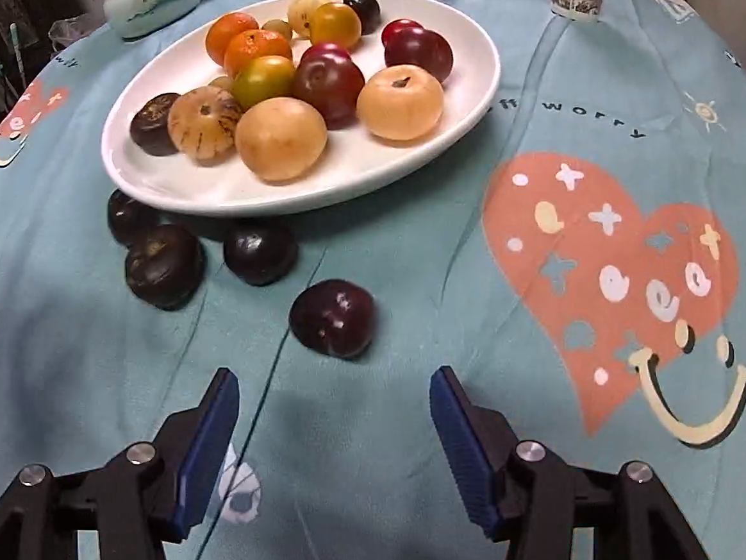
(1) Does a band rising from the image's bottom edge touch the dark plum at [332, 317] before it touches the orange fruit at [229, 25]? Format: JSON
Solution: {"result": "yes"}
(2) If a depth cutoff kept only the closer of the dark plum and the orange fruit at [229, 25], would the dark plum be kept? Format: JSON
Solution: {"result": "yes"}
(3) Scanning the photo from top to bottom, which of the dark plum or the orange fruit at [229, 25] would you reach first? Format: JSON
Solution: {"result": "the orange fruit"}
